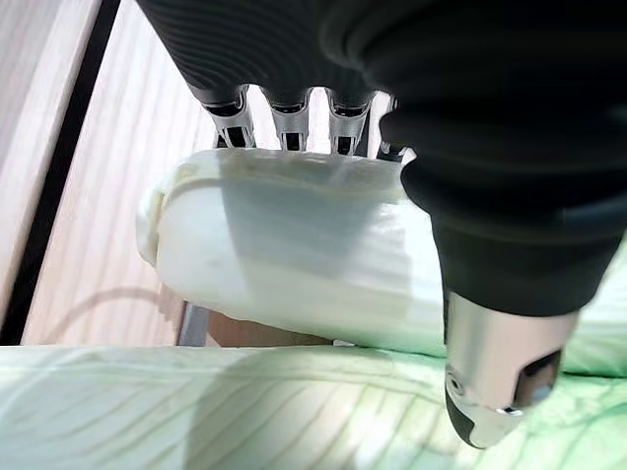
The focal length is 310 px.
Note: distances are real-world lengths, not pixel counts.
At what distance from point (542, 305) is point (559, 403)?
0.203 ft

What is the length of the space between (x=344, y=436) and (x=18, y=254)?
6.42 inches

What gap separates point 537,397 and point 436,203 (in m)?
0.057

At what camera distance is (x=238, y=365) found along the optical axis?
0.106 metres

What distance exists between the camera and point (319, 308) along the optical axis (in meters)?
0.107

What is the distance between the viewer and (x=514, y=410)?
7.5 cm

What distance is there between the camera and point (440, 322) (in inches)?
4.12

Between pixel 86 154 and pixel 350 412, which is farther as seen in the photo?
pixel 86 154

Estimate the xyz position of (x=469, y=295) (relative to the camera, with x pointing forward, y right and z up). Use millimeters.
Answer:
(71, 37, -14)

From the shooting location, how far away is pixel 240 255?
107mm

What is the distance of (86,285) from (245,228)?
0.319 ft

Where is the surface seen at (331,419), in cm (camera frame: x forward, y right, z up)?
(9.6, 0.6, -5.9)

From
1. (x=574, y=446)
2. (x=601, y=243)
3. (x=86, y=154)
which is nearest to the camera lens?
(x=601, y=243)

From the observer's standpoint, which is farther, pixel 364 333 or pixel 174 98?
pixel 174 98

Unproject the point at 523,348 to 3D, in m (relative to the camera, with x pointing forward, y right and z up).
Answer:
(0.070, 0.049, -0.027)

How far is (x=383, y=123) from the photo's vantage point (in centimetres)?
6.9

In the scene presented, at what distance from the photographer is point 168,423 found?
0.096 metres

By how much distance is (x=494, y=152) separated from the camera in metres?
0.051

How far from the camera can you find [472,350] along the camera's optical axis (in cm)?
7.7

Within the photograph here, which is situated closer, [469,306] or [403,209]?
[469,306]

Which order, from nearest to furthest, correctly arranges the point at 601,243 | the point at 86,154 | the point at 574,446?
1. the point at 601,243
2. the point at 574,446
3. the point at 86,154

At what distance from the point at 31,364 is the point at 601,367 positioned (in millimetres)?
199

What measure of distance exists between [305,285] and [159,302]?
90mm
